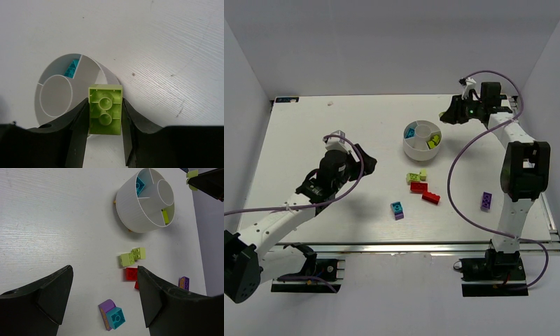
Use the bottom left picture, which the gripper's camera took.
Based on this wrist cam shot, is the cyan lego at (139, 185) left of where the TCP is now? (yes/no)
No.
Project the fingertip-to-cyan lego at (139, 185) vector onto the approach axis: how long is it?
27cm.
